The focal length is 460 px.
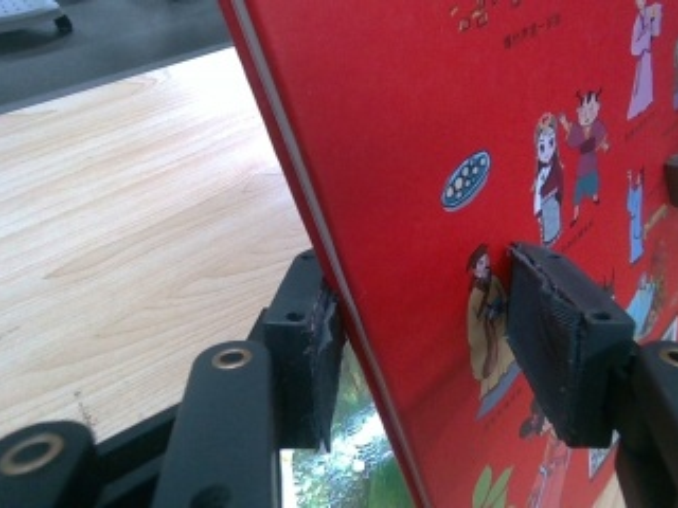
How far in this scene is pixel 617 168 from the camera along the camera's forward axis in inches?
4.94

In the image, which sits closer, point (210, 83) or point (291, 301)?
point (291, 301)

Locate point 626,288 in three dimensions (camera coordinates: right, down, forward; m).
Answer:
(0.105, 0.013, 0.159)

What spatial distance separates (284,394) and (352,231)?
0.028 m

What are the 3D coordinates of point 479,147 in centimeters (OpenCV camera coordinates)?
(2.6, -1.9, 8.2)

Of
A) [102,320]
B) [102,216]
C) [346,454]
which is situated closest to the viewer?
[346,454]

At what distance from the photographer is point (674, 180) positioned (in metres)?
0.157

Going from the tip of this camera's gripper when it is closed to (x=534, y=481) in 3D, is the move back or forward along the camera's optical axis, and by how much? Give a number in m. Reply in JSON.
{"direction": "forward", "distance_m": 0.037}

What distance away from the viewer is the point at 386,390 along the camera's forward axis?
0.084m

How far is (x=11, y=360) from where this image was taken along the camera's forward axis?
0.243 metres

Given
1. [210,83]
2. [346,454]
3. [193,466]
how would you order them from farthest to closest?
1. [210,83]
2. [346,454]
3. [193,466]

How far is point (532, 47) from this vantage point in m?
0.083

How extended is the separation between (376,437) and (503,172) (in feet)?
0.527

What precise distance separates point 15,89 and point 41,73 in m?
0.104

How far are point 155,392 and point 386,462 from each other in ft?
0.382

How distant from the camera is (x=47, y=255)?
0.287 metres

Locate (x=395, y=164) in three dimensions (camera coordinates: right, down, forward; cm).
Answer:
(0.9, -1.4, 7.2)

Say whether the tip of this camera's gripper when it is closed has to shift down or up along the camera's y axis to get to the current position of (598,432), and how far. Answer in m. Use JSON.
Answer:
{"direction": "down", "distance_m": 0.022}

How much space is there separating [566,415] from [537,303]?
2.0 centimetres

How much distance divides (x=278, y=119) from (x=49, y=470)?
0.049 meters

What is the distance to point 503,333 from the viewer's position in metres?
0.100

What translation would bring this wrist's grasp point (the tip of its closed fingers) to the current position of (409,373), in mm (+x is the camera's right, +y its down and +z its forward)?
(-6, 15, -28)

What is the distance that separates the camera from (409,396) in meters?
0.086

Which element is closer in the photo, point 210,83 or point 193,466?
point 193,466

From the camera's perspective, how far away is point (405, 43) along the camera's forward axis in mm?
68

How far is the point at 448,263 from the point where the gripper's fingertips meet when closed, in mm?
29

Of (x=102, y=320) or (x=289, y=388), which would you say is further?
(x=102, y=320)
